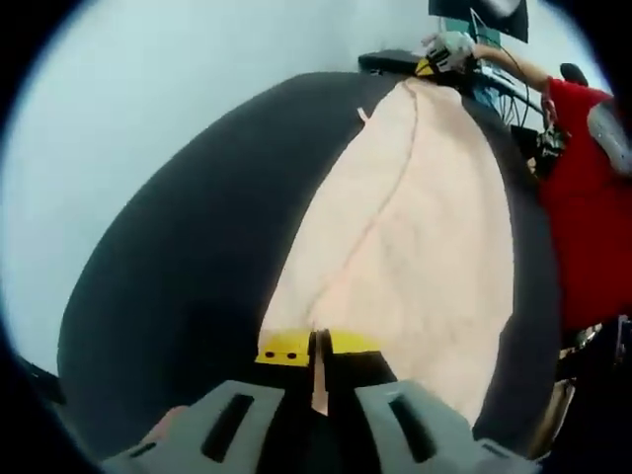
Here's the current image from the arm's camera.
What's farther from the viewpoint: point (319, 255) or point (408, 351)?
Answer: point (319, 255)
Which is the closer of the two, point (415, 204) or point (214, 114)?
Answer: point (415, 204)
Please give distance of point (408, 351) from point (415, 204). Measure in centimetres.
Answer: 13
